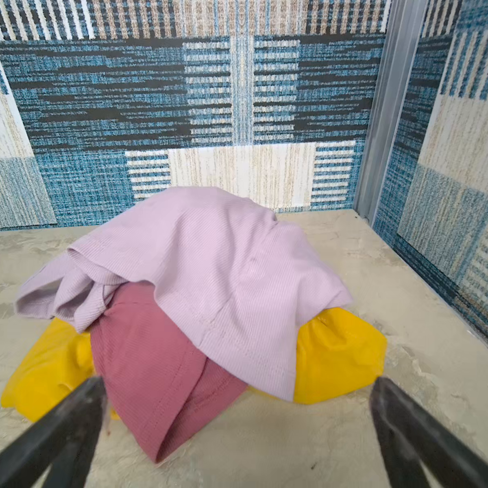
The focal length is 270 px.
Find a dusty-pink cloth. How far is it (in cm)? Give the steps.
Pixel: (170, 390)
Endpoints: (99, 317), (203, 426)
Size in the image = sqrt((203 - 99)^2 + (426 - 317)^2) = 151 px
Real size: about 11.3 cm
Distance = focal length * real size / size in the image = 270 * 11.3 / 151 = 20.2 cm
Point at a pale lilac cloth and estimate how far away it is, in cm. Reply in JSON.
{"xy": [235, 270], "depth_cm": 21.7}
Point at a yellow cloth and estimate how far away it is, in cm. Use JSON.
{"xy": [341, 346], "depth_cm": 20.9}
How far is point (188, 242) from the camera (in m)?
0.224
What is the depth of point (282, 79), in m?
0.426
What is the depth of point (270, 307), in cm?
19.6
